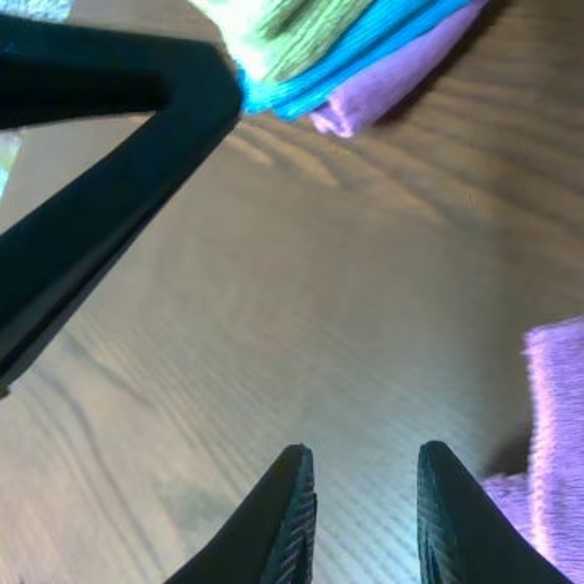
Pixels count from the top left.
* **TCP approach offset of the purple cloth located at x=380, y=86:** 19.4 cm
* **pre-approach fingertip alignment for the purple cloth located at x=380, y=86:** right 0.9 cm; up 5.5 cm
